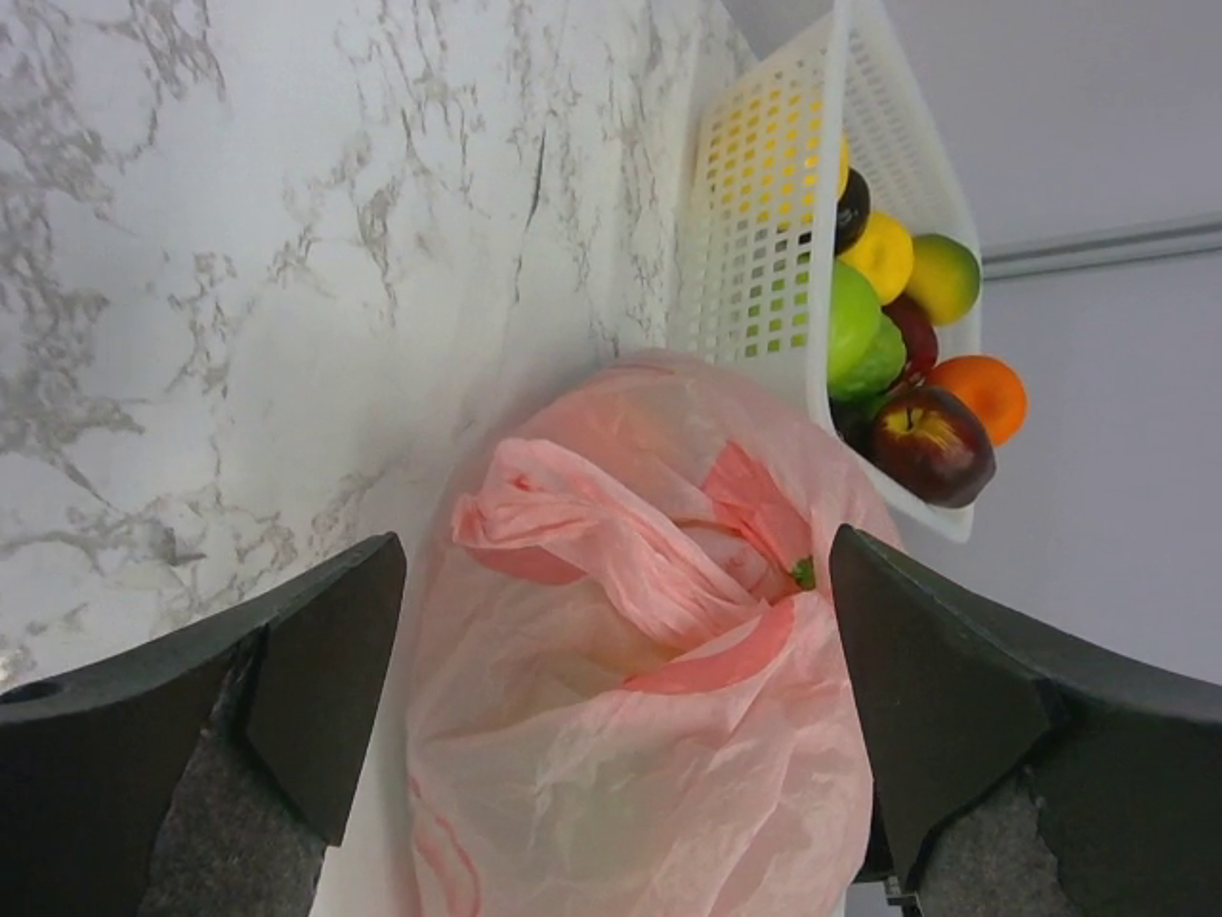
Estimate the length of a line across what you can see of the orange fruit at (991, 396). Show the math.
Physical size ≈ 6.8 cm
Opposite edges: (951, 359), (1020, 422)
Size in the image = √((1020 - 951)² + (422 - 359)²) = 93 px
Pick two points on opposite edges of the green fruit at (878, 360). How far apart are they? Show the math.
Physical size ≈ 6.0 cm
Opposite edges: (847, 399), (901, 332)
Size in the image = √((901 - 847)² + (399 - 332)²) = 86 px
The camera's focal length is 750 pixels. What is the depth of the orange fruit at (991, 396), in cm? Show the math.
Distance from the camera = focal length × physical size / size in the image = 750 × 6.8 / 93 = 54.8 cm
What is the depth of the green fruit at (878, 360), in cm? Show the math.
Distance from the camera = focal length × physical size / size in the image = 750 × 6.0 / 86 = 52.3 cm
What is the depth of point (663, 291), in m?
0.42
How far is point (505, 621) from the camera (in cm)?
23.9
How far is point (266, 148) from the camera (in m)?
0.23
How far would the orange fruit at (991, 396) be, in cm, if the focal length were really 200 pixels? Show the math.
Distance from the camera = focal length × physical size / size in the image = 200 × 6.8 / 93 = 14.6 cm
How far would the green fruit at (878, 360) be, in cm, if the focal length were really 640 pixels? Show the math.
Distance from the camera = focal length × physical size / size in the image = 640 × 6.0 / 86 = 44.7 cm
